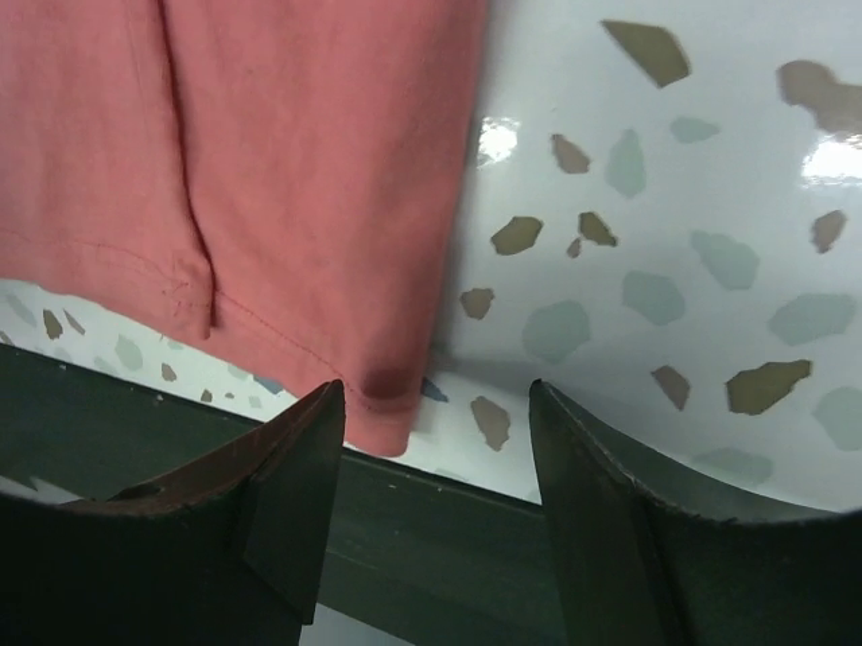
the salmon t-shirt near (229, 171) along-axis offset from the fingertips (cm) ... 5
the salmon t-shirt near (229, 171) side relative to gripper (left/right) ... left
